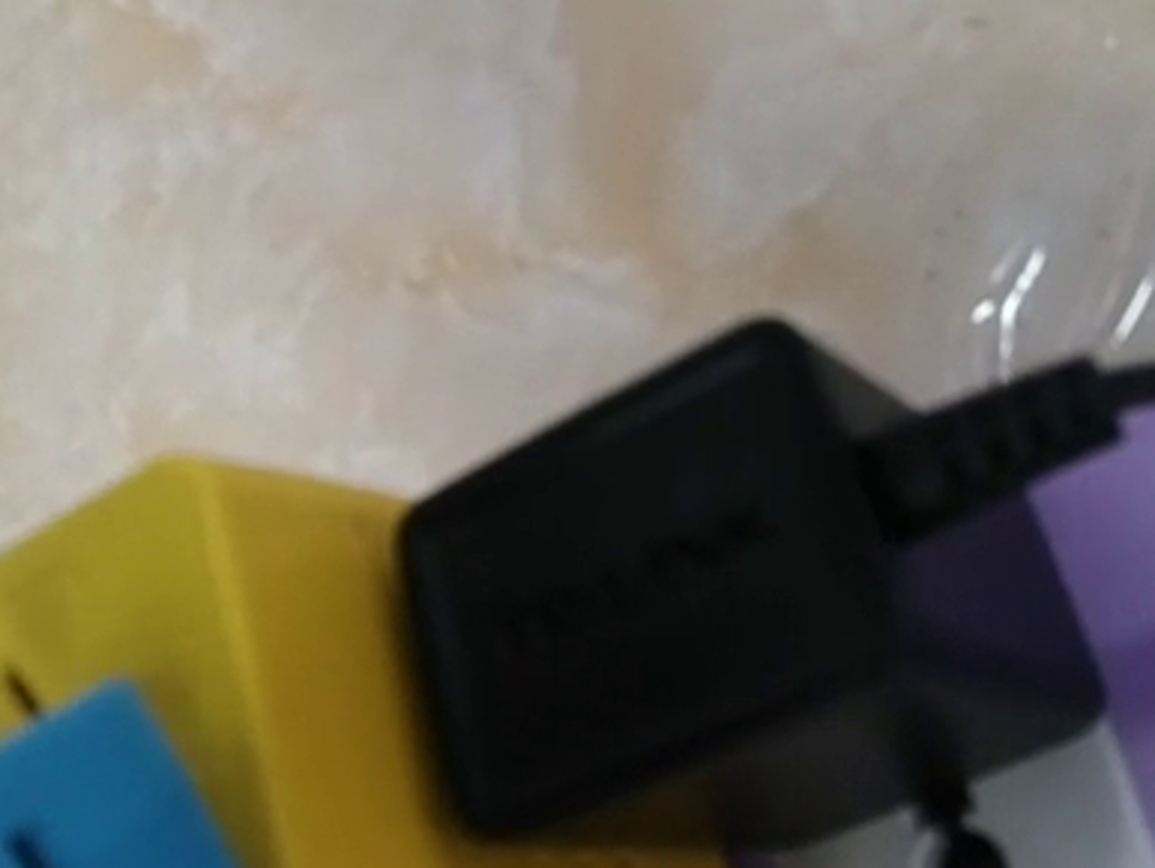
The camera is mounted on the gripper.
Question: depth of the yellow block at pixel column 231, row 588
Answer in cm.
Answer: 9.8 centimetres

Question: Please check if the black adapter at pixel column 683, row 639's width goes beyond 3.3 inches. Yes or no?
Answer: no

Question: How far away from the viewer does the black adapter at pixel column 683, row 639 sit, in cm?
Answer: 9.4 centimetres

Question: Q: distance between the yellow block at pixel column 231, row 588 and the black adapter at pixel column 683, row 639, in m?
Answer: 0.030 metres

